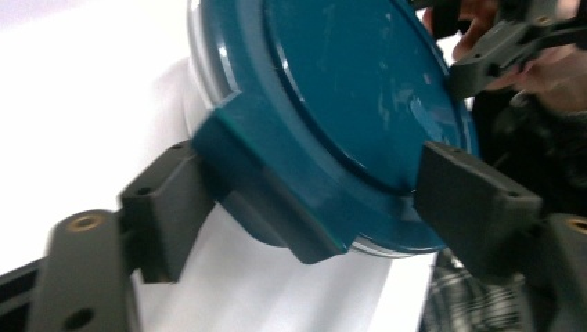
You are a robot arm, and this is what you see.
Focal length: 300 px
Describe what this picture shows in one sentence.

A round container with a glossy blue lid and a protruding tab sits on a white surface between dark gripper fingers, with part of a person's hand visible at the upper right.

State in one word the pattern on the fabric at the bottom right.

Plaid

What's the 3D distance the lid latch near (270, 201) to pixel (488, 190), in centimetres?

5.6

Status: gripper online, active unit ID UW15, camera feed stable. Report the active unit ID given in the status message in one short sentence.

The active unit ID is UW15.

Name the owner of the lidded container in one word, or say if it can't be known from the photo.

Unknown

